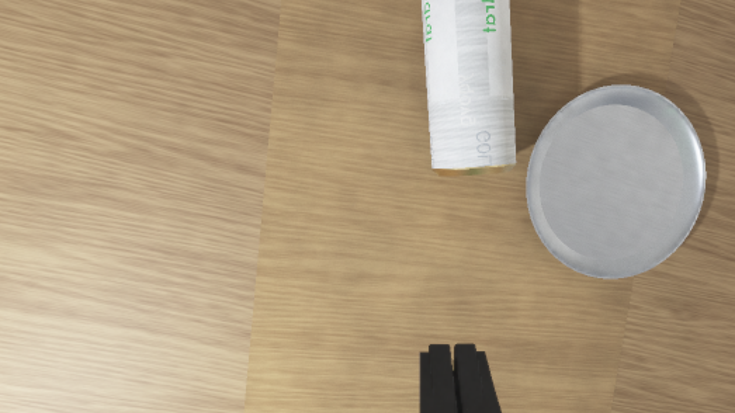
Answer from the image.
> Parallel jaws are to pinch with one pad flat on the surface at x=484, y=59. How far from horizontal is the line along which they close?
85 degrees.
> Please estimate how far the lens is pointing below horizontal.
83 degrees.
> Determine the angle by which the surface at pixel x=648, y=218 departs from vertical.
90 degrees.
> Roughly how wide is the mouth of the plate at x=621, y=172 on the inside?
13.3 centimeters.
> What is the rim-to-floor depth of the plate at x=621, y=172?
0.7 centimeters.
